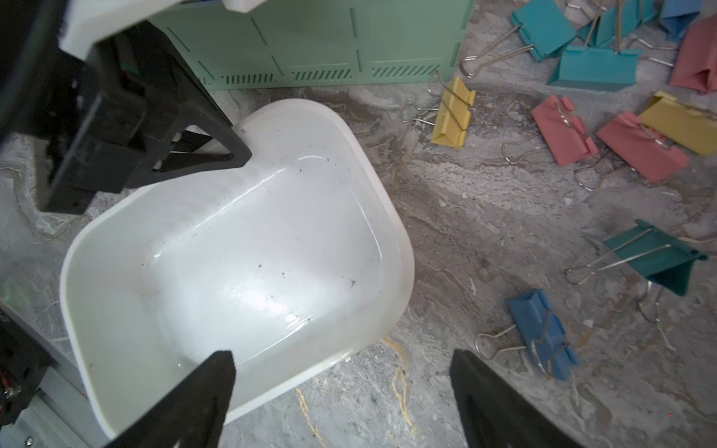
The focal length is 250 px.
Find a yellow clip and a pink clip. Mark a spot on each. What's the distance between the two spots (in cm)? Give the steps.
Yellow clip: pixel (459, 98), depth: about 21.7 cm
Pink clip: pixel (564, 129), depth: about 19.6 cm
Difference in the image plane: about 8.0 cm
Depth difference = 21.7 - 19.6 = 2.1 cm
Distance = sqrt(difference in the image plane^2 + depth difference^2) = sqrt(8.0^2 + 2.1^2) = 8.3 cm
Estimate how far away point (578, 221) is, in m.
0.197
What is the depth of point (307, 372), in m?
0.152
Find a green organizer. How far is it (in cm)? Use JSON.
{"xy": [297, 42], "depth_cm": 21.9}
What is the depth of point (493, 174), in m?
0.215
